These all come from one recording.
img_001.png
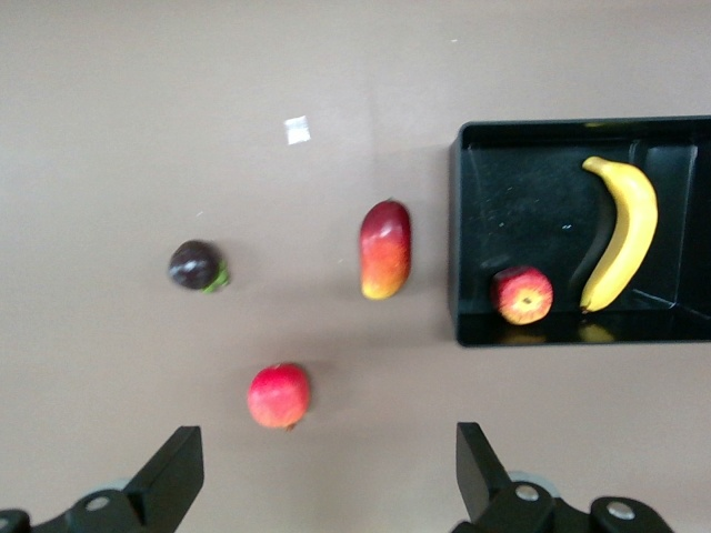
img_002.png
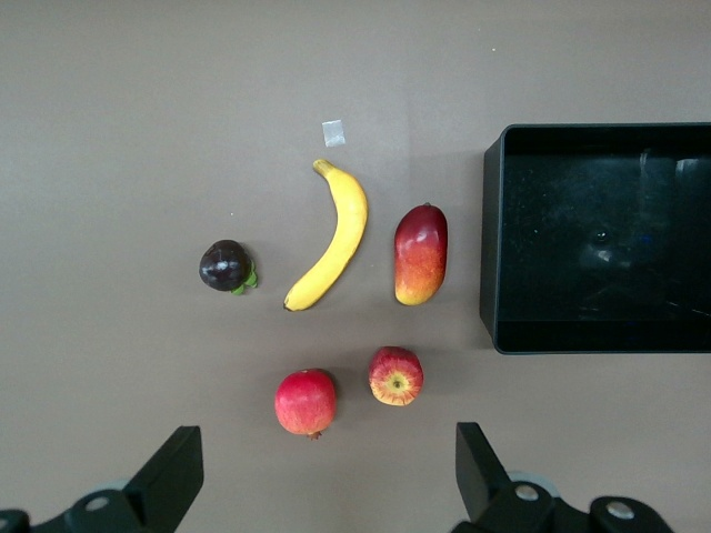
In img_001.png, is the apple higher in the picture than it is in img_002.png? yes
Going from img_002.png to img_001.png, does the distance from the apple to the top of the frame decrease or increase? decrease
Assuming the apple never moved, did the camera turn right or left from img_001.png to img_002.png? right
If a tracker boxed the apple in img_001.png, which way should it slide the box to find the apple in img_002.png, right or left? left
